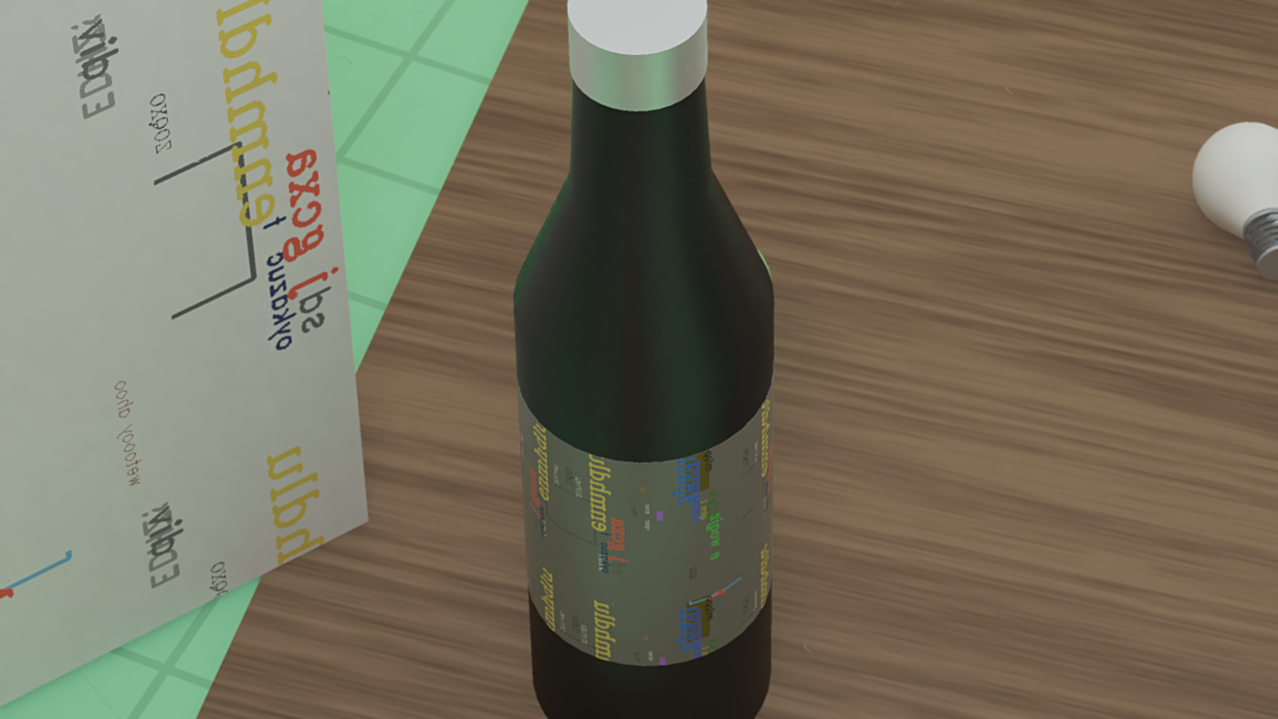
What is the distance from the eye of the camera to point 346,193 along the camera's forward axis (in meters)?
1.312

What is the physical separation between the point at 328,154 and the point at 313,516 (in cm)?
12.5

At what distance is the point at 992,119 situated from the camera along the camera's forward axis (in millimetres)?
1324

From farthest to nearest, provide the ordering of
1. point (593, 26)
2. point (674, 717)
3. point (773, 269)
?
point (773, 269), point (674, 717), point (593, 26)

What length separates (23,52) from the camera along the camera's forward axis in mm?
1046

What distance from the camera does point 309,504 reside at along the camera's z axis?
3.970 feet

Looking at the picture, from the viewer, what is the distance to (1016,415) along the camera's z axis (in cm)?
125.1

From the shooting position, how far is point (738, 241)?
3.526 feet

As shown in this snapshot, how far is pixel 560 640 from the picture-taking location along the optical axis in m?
1.154

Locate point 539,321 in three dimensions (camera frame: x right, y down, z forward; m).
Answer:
(-0.023, -0.009, 1.079)

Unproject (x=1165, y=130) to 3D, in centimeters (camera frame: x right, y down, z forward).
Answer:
(14.6, -6.3, 132.0)

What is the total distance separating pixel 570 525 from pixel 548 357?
54 millimetres

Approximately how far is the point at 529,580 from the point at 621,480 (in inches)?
2.84

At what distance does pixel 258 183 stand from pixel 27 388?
72 millimetres

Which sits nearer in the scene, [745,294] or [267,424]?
[745,294]

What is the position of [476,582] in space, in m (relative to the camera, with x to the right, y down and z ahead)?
(-0.041, 0.057, 1.216)

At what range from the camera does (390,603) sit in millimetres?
1212

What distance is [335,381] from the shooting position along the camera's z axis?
1184 mm

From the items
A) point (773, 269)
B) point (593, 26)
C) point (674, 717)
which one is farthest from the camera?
point (773, 269)

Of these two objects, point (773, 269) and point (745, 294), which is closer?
point (745, 294)

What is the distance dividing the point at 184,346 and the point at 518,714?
12.9 centimetres

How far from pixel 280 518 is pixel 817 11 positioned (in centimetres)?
24.7

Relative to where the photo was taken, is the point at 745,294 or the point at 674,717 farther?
the point at 674,717
